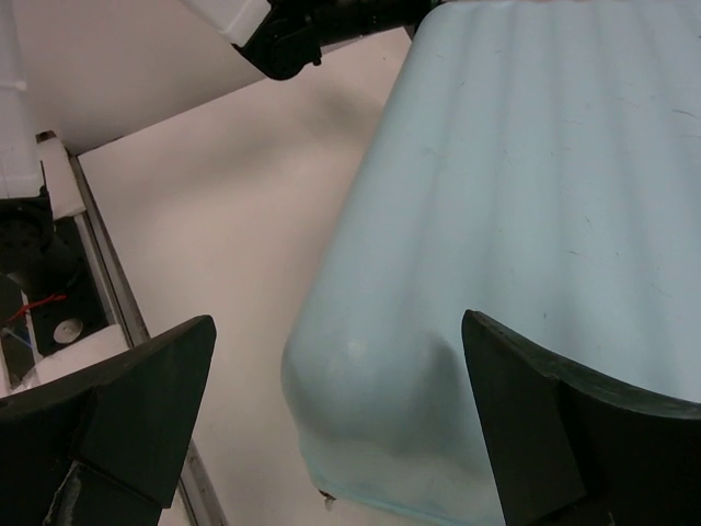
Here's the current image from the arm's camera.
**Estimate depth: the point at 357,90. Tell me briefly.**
Its depth is about 68.5 cm.

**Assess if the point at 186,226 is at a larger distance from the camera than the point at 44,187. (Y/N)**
Y

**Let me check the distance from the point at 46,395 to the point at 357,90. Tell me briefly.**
I'd say 67.9 cm.

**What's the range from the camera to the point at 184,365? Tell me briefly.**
It's about 12.2 cm away.

